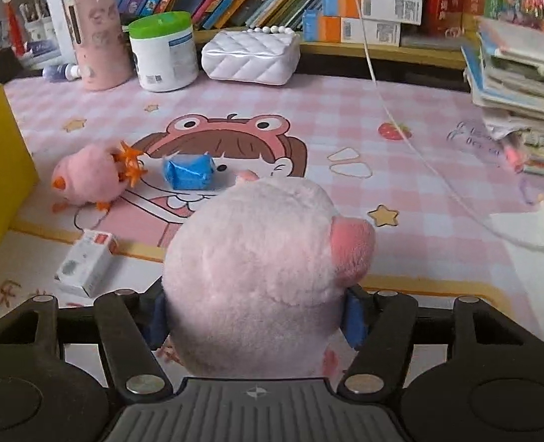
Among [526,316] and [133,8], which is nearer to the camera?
[526,316]

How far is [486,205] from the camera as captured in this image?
0.974 ft

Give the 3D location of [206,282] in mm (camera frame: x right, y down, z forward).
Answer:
(-18, 17, 101)

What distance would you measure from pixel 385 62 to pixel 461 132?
0.185m

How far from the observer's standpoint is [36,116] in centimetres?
47.8

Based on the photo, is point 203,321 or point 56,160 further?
point 56,160

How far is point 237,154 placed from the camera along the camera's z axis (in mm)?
368

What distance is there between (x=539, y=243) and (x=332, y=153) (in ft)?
0.713

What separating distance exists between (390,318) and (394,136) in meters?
0.335

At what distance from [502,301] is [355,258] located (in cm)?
19.7

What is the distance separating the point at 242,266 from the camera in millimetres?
100

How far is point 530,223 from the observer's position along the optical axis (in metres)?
0.273

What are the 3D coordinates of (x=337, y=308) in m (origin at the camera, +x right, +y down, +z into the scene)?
(0.019, 0.026, 0.107)

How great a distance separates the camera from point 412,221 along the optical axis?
0.290m

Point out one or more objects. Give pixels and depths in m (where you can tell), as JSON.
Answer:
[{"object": "pale pink pig plush", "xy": [263, 270], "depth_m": 0.100}, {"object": "white cable", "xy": [416, 152]}]

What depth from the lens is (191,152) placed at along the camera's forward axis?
14.82 inches

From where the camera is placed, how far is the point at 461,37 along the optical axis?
19.58 inches

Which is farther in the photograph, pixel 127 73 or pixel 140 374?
pixel 127 73
